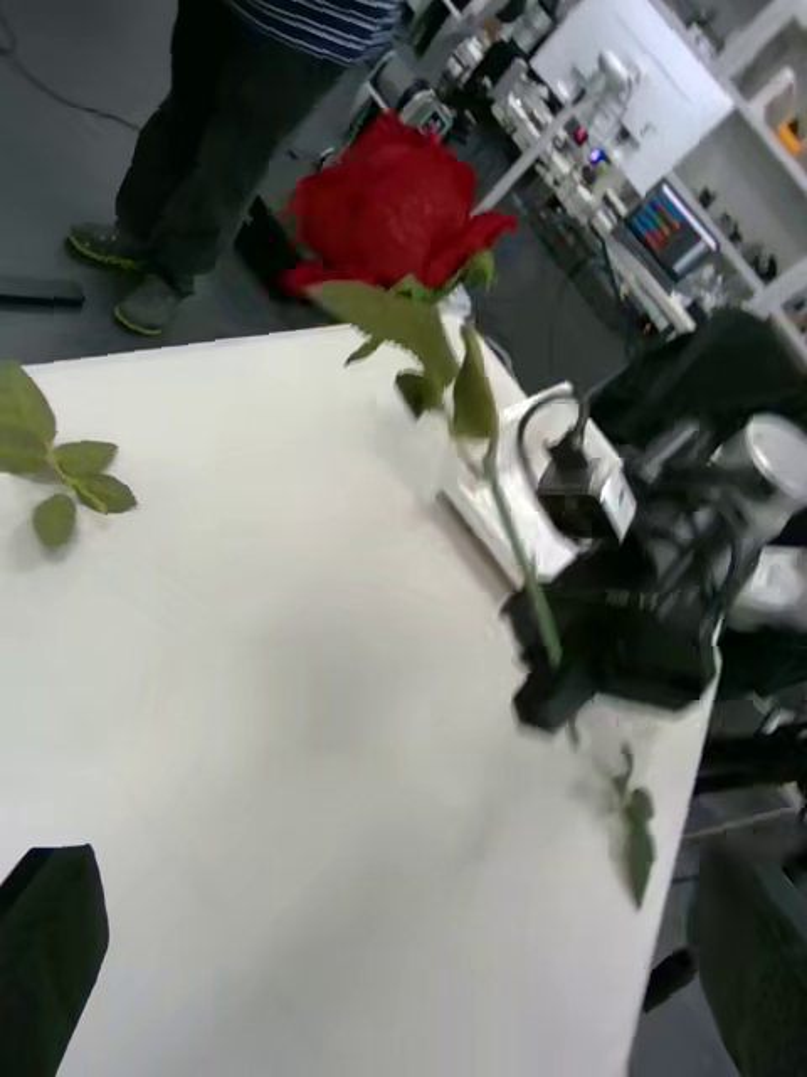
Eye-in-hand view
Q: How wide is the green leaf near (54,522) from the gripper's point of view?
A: approximately 2.6 cm
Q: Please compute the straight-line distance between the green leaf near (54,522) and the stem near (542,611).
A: approximately 32.1 cm
